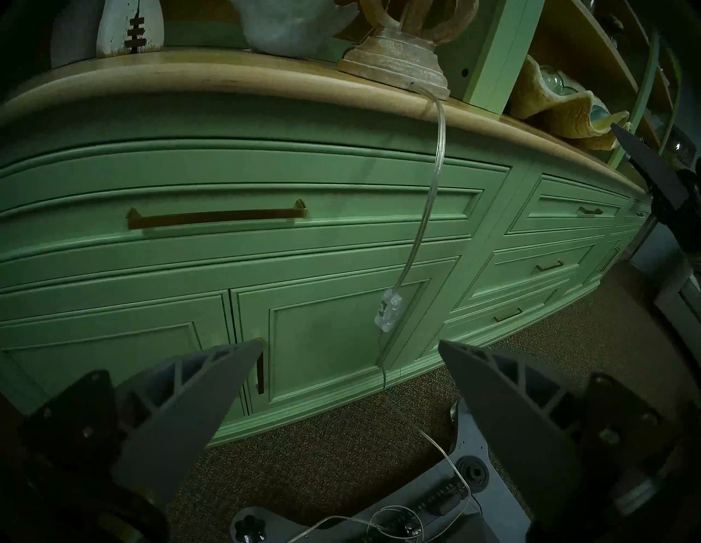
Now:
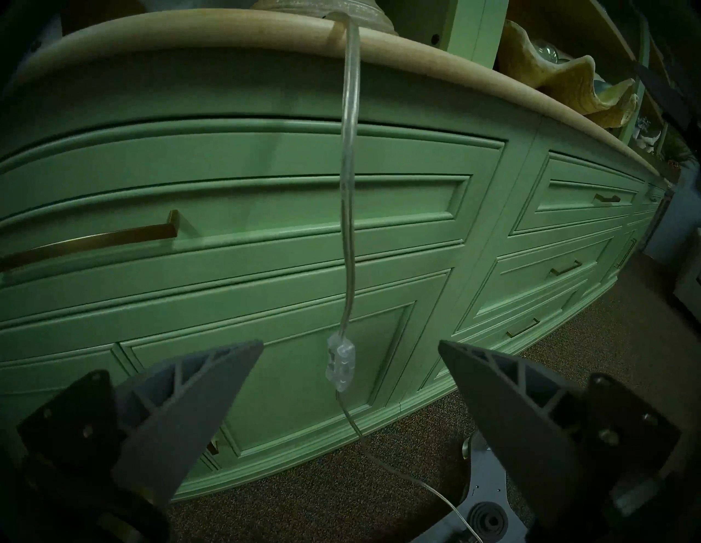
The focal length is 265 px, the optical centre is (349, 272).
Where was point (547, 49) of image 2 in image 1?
[554, 79]
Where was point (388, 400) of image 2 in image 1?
[392, 364]
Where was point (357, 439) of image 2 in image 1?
[362, 397]
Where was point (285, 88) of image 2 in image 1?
[387, 132]
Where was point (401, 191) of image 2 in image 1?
[436, 198]
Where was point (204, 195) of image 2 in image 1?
[321, 192]
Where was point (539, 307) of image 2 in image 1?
[524, 298]
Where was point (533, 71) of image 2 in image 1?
[539, 99]
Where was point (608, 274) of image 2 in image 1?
[590, 277]
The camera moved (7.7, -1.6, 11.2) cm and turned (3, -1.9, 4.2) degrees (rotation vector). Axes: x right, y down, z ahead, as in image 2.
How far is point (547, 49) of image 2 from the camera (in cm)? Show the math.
Match in image 1: (554, 79)
Lens distortion: too large to triangulate
Depth ≈ 46.4 cm
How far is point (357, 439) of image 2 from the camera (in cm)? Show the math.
Match in image 1: (362, 397)
Lens distortion: too large to triangulate
Depth ≈ 66.9 cm
